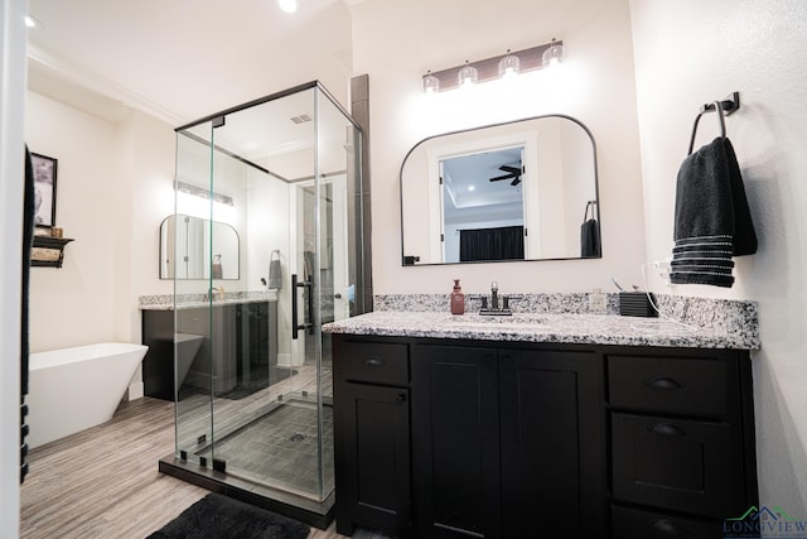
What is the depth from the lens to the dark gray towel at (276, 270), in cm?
264.6
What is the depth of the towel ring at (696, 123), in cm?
100.1
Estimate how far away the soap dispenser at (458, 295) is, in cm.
174.9
